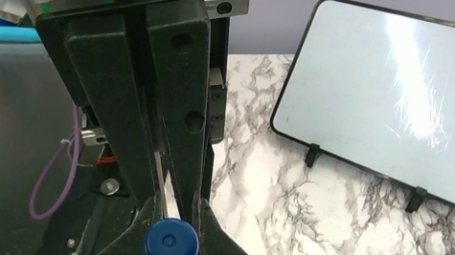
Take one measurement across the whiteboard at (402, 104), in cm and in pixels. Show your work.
Real span ≈ 20.6 cm
Edge pixels: (376, 172), (436, 20)
Span in the image = √((436 − 376)² + (172 − 20)²) = 163 px
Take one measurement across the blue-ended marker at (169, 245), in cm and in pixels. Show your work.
Real span ≈ 1.3 cm
Edge pixels: (145, 245), (199, 245)
Span in the image = 199 − 145 = 54 px
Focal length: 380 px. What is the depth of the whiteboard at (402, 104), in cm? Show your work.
Distance = focal length × real span ÷ span in the image = 380 × 20.6 ÷ 163 = 48.0 cm
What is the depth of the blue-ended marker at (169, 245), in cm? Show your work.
Distance = focal length × real span ÷ span in the image = 380 × 1.3 ÷ 54 = 9.1 cm
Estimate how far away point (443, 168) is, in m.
0.471
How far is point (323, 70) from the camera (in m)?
0.541
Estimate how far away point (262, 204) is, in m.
0.534
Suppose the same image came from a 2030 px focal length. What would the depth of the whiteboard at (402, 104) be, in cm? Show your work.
Distance = focal length × real span ÷ span in the image = 2030 × 20.6 ÷ 163 = 256.6 cm
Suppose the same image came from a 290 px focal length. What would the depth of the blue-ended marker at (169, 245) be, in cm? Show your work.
Distance = focal length × real span ÷ span in the image = 290 × 1.3 ÷ 54 = 7.0 cm
